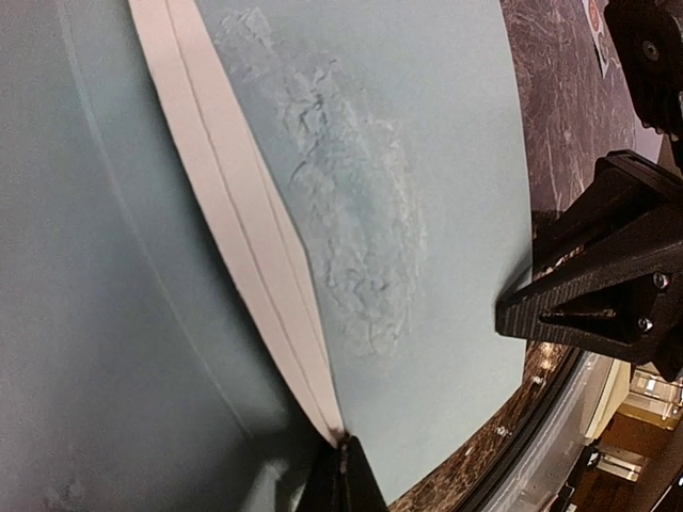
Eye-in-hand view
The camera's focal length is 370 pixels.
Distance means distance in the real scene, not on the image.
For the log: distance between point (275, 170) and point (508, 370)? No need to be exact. Straight line: 140 millimeters.
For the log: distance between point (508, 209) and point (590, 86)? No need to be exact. Straight line: 200 millimeters.
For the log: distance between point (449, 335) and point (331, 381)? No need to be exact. Straight line: 47 millimeters.
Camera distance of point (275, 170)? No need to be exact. About 67 millimeters.
